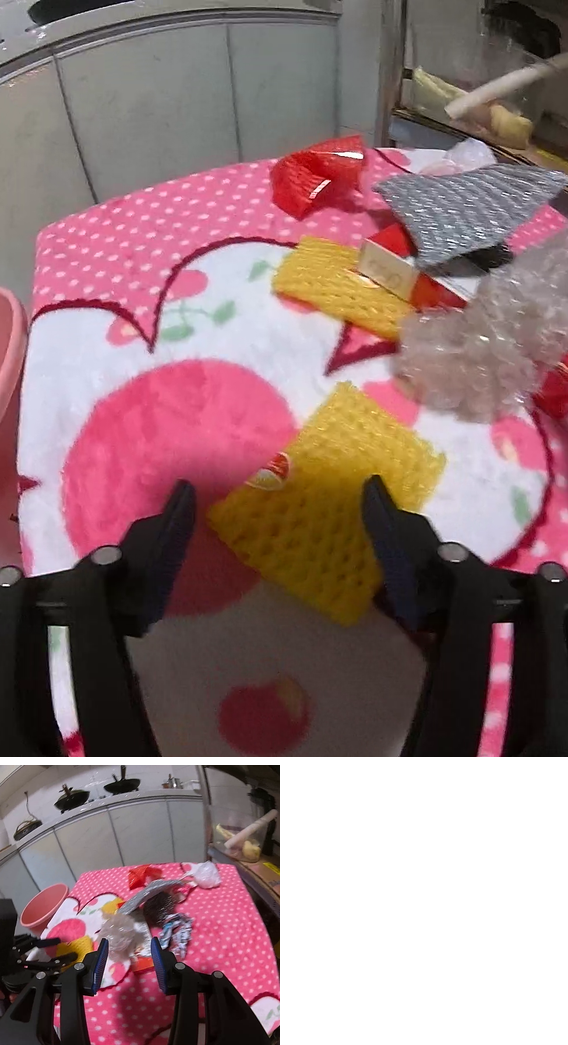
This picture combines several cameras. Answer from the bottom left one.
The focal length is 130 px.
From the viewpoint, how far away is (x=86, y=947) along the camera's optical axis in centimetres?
21.0

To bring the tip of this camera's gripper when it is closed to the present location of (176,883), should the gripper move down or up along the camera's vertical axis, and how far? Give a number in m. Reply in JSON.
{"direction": "up", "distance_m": 0.073}

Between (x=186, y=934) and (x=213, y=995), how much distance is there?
0.111 m

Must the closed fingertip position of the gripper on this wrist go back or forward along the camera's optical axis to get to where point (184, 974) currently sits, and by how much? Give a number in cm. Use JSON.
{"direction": "back", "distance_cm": 5.9}

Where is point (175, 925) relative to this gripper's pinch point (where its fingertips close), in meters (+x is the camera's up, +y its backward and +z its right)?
(0.010, -0.053, 0.059)

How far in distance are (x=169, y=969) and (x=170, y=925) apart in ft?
0.352

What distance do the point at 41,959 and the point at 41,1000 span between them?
24.4 centimetres

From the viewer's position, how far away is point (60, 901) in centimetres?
33.9

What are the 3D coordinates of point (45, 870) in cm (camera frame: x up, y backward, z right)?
(27.5, -82.5, -73.6)

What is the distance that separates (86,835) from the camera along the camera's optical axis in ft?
2.441

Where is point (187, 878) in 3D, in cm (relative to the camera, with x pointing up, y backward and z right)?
(6.8, -32.8, 12.6)

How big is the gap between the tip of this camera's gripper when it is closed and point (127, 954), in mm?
61

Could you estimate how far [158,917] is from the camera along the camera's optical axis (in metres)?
0.218

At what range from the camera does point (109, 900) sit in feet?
1.048

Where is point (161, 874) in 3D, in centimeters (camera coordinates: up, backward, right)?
(7.9, -33.5, 5.6)

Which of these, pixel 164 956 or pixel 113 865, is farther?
pixel 113 865

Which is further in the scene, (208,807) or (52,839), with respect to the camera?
(52,839)

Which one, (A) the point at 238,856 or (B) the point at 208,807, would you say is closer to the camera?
(A) the point at 238,856

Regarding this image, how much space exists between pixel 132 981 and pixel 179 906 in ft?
0.570

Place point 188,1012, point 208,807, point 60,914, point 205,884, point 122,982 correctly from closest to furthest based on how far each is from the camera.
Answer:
point 188,1012
point 122,982
point 205,884
point 60,914
point 208,807

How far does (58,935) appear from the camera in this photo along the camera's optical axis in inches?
10.03

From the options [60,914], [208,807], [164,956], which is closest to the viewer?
[164,956]

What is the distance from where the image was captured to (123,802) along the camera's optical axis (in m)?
0.650

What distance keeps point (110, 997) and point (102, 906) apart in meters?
0.207

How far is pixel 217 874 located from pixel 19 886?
3.723 feet

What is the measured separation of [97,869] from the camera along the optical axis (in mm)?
928

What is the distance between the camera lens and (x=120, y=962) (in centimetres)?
19.6
